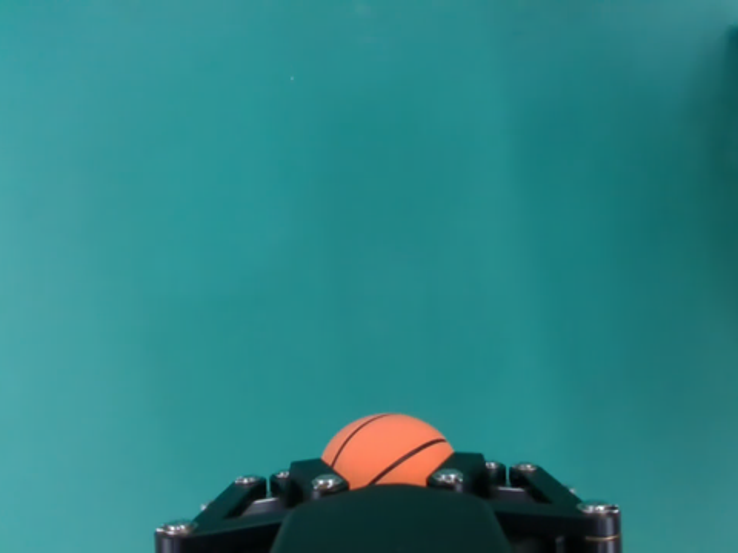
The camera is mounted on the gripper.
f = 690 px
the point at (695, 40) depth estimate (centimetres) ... 43.7
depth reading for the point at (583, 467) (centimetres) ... 43.5
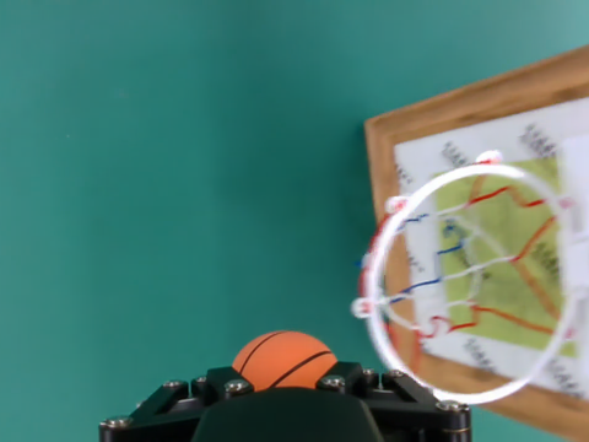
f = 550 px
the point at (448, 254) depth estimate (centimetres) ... 47.9
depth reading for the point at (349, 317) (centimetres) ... 56.2
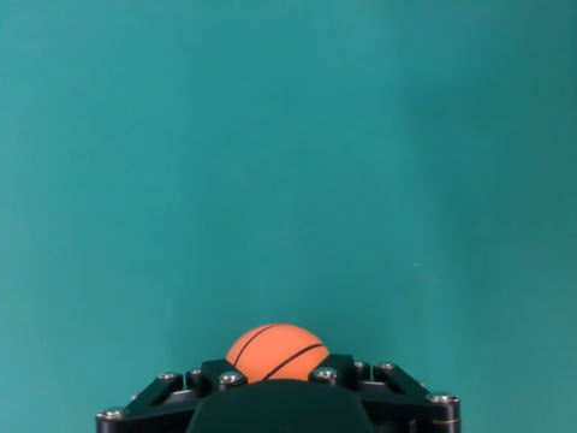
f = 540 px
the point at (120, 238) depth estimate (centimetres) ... 35.8
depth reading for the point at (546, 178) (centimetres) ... 35.6
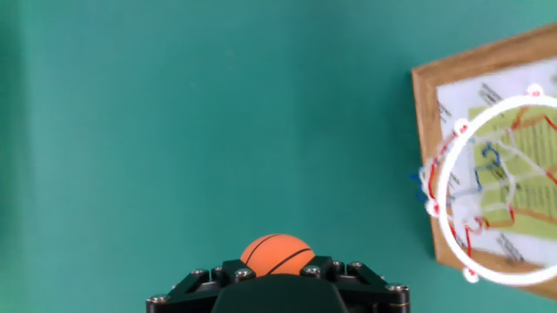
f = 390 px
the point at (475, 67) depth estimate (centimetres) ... 41.0
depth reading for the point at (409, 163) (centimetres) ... 53.0
